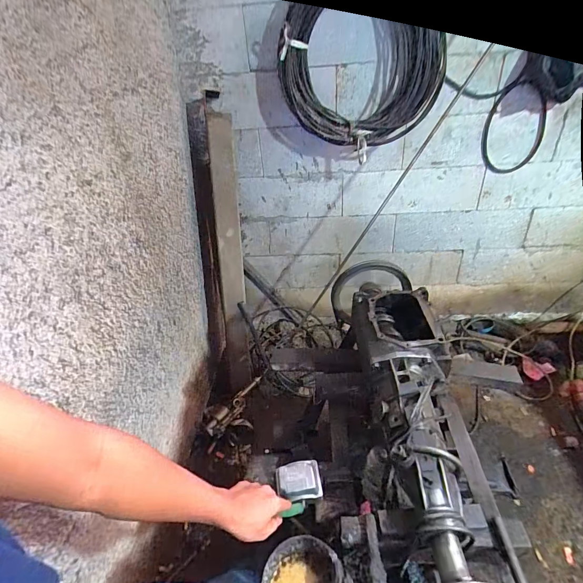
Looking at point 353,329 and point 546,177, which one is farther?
point 546,177

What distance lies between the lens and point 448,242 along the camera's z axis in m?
1.629

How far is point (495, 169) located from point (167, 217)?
51.35 inches

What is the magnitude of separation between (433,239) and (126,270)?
129.2 centimetres

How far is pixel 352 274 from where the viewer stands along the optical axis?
39.13 inches

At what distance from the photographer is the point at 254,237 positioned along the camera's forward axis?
1.682 meters

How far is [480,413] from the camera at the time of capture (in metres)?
1.453

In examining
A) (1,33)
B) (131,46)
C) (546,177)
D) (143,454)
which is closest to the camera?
(143,454)

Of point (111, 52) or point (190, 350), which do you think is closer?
point (111, 52)

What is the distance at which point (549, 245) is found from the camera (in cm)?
157.5

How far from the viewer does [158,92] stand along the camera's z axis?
121.5cm

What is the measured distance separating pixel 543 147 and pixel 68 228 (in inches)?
64.46

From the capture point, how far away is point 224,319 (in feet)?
5.533

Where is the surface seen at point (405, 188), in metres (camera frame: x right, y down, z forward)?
(0.473, -0.427, 1.462)

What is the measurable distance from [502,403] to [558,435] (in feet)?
0.686

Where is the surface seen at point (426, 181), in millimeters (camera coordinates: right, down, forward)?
(556, -454, 1450)

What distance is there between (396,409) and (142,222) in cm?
91.6

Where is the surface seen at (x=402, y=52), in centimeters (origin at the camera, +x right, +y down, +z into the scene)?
(37.3, -79.9, 117.8)

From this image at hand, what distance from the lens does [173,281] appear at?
1326 millimetres

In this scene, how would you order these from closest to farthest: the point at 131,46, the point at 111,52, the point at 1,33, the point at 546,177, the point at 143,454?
the point at 143,454
the point at 1,33
the point at 111,52
the point at 131,46
the point at 546,177

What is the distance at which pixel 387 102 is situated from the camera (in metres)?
1.239

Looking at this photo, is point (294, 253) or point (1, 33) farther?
point (294, 253)

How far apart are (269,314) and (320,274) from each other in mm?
388
